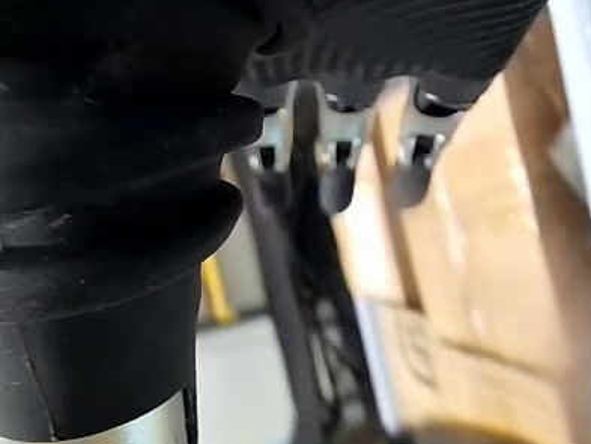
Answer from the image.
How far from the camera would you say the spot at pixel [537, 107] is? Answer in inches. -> Roughly 11.0 inches from the viewpoint.
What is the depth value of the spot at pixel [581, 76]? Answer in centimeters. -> 26.2 centimeters from the camera.
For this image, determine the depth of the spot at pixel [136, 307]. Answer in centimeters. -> 6.0 centimeters or so.
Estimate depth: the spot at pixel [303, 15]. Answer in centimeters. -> Approximately 7.0 centimeters.
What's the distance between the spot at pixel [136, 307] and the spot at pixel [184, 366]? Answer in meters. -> Close to 0.017 meters.
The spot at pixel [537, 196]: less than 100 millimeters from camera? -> No.
